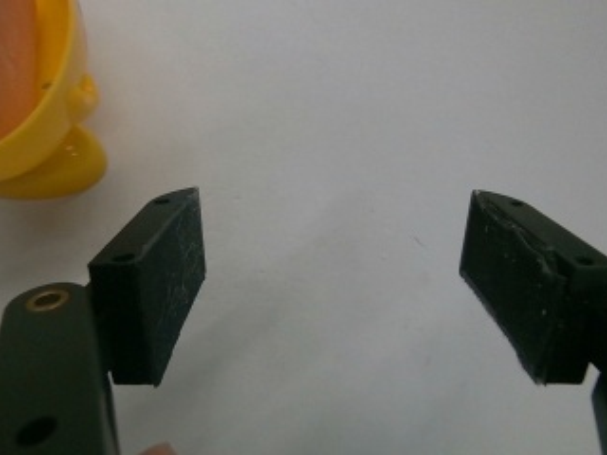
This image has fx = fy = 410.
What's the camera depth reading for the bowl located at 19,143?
About 4.1 inches.

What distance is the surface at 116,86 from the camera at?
About 7.1 inches.

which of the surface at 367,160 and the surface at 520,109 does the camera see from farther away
The surface at 520,109.

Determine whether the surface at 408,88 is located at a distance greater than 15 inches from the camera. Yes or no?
No.

